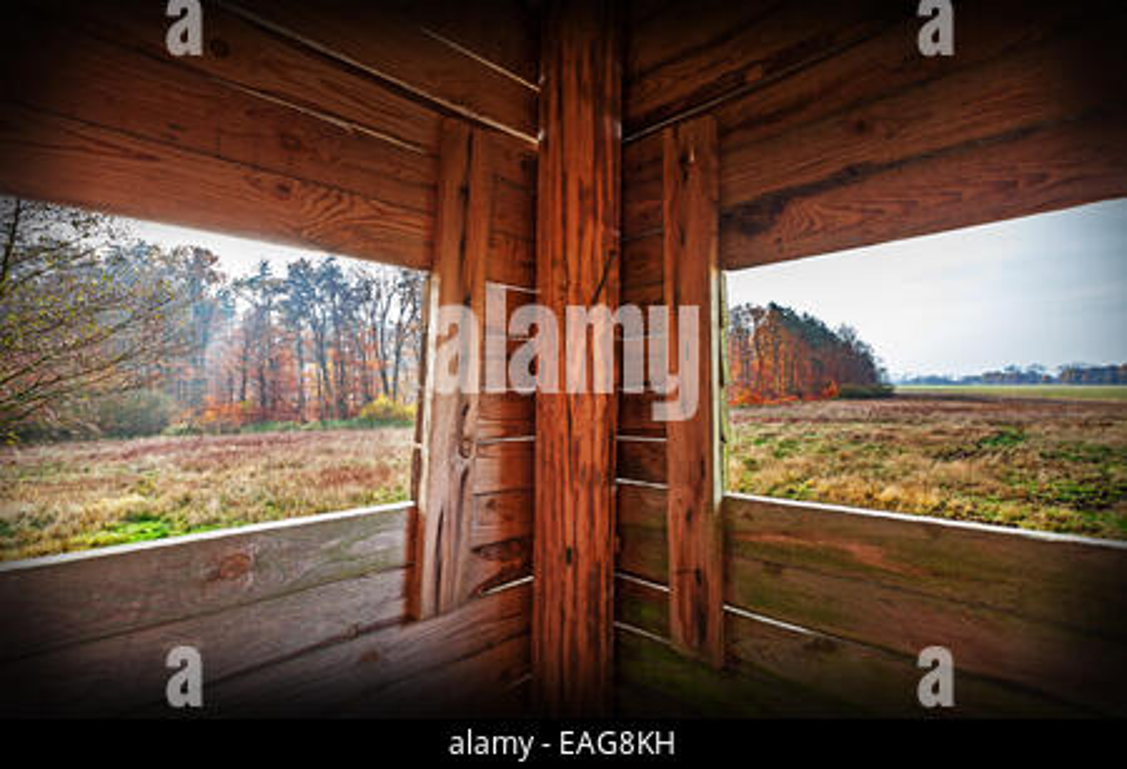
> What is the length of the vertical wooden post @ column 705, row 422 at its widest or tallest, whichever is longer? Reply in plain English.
The estimated length of the vertical wooden post @ column 705, row 422 is 950 mm.
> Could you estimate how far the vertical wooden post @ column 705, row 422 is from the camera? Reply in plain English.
The distance from the camera to the vertical wooden post @ column 705, row 422 is 975 mm.
